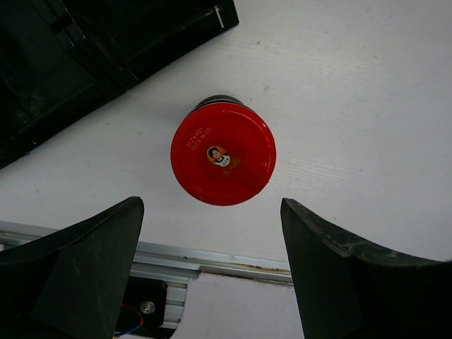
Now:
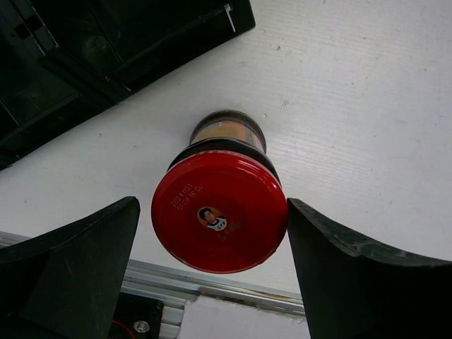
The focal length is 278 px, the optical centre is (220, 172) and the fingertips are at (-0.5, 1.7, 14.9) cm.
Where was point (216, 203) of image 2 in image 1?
[222, 143]
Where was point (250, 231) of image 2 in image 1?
[247, 165]
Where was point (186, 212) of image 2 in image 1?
[198, 152]
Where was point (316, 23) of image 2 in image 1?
[287, 22]
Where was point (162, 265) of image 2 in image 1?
[165, 244]
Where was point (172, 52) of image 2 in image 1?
[172, 46]
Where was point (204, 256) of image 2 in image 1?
[213, 190]
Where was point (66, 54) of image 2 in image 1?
[90, 45]
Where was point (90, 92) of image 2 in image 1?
[105, 80]
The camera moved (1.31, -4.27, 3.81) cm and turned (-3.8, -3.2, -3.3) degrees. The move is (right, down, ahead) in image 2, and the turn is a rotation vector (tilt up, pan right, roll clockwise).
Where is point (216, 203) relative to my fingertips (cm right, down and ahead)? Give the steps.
In image 1: (222, 143)
Lens distortion: small
Without the rotation = (222, 143) rotated by (3.8, 3.2, 3.3) degrees = (240, 125)
Parallax in y = 125 - 203 = -78 px
Pixels from centre = 125 - 172 = -47 px
Depth = (focal length * move down - pixels from centre * move ahead) / parallax = (278 * (-4.27) - (-47) * 3.81) / (-78) = (-1187.06 - (-179.07)) / (-78) = -1007.99 / (-78) = 12.9 cm
Right of the camera = (x - centre x) * depth / focal length = (216 - 220) * 12.9 / 278 = -0.2 cm
Down from the camera = (y - centre y) * depth / focal length = (203 - 172) * 12.9 / 278 = 1.4 cm
Offset = (right, down, depth) - fingertips = (-0.2, 1.4, 12.9) - (-0.5, 1.7, 14.9) = (0.3, -0.3, -2.0) cm
Would closing now pinch that exact spot? maybe
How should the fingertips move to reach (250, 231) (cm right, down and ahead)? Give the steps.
In image 1: (247, 165)
Lens distortion: small
Without the rotation = (247, 165) rotated by (3.8, 3.2, 3.3) degrees = (264, 148)
Parallax in y = 148 - 231 = -83 px
Pixels from centre = 148 - 172 = -24 px
Depth = (focal length * move down - pixels from centre * move ahead) / parallax = (278 * (-4.27) - (-24) * 3.81) / (-83) = (-1187.06 - (-91.44)) / (-83) = -1095.62 / (-83) = 13.2 cm
Right of the camera = (x - centre x) * depth / focal length = (250 - 220) * 13.2 / 278 = 1.4 cm
Down from the camera = (y - centre y) * depth / focal length = (231 - 172) * 13.2 / 278 = 2.8 cm
Offset = (right, down, depth) - fingertips = (1.4, 2.8, 13.2) - (-0.5, 1.7, 14.9) = (1.9, 1.1, -1.7) cm
Would closing now pinch that exact spot? yes
